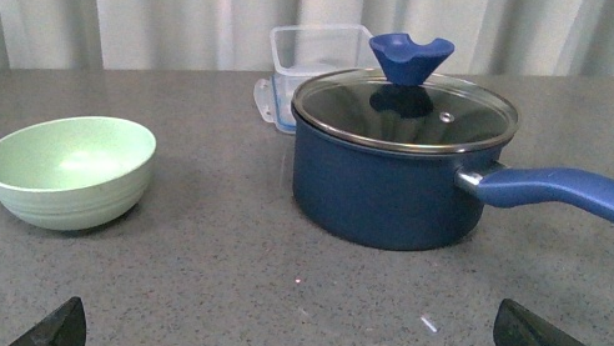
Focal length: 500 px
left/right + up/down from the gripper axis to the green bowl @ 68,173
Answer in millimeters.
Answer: left 164 mm, down 134 mm
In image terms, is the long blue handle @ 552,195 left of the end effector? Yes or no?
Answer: no
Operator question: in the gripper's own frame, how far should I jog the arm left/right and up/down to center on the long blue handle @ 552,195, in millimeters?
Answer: right 170 mm, down 70 mm
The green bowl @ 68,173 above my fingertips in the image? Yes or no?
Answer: yes
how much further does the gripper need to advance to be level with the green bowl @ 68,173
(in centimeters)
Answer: 32.3 cm
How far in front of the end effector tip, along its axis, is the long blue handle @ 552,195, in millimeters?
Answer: 170 mm
